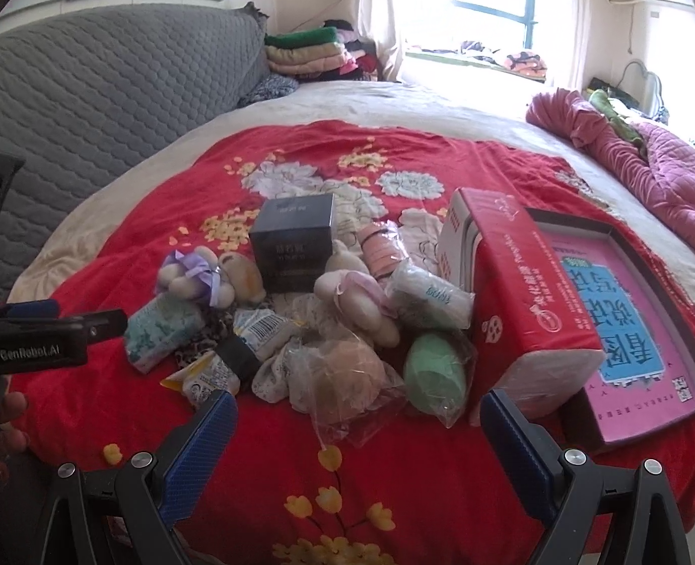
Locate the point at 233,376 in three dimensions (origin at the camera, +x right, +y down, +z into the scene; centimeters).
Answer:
(-7.8, 6.3, 19.6)

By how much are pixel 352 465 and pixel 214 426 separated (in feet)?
0.350

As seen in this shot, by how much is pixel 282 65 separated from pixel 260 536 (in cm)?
206.8

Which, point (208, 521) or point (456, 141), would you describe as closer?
point (208, 521)

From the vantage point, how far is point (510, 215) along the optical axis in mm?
229

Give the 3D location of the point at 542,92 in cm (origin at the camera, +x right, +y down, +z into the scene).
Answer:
(73.7, -76.1, 86.5)

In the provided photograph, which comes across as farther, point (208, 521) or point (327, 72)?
point (327, 72)

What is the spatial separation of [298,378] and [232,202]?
1.106 feet

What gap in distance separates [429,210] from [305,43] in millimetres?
1785

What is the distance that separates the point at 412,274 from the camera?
186 millimetres

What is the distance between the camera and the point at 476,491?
0.151 m

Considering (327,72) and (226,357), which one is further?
(327,72)

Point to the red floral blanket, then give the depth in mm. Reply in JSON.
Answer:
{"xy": [287, 439], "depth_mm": 180}

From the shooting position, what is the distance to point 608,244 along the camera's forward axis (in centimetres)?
34.3

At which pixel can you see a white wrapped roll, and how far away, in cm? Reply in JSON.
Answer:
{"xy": [430, 295], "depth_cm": 18.2}

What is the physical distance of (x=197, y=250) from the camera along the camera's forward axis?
0.833 ft

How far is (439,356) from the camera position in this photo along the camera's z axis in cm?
17.8

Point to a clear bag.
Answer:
[347,378]

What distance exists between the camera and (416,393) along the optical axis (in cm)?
17.7

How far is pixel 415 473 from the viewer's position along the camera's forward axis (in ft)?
0.532
